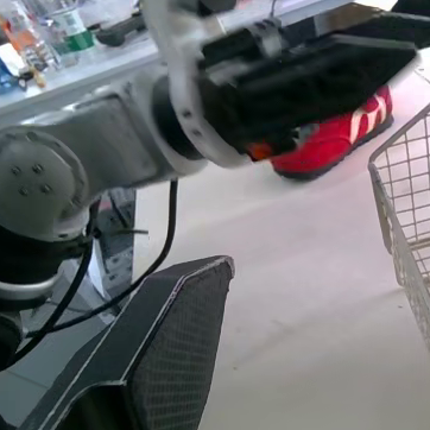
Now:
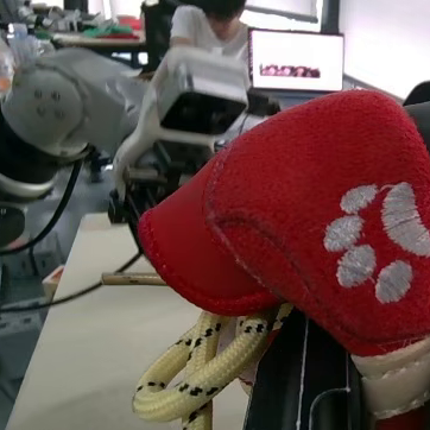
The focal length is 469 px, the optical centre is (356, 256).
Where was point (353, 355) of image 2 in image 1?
moved
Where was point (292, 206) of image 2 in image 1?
moved
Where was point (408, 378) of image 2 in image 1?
moved
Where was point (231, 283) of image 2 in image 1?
moved
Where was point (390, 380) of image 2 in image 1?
moved
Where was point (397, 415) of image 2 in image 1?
moved
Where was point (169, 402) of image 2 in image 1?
moved
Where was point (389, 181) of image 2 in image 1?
moved
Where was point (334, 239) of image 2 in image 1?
out of view
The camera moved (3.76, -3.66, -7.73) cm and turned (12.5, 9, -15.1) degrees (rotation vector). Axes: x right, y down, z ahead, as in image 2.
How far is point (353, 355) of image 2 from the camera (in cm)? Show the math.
Same point in image 1: it moved, so can't triangulate
Depth ≈ 6.3 cm
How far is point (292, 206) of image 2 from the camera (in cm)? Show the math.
Same point in image 1: it moved, so can't triangulate
Depth ≈ 6.0 cm
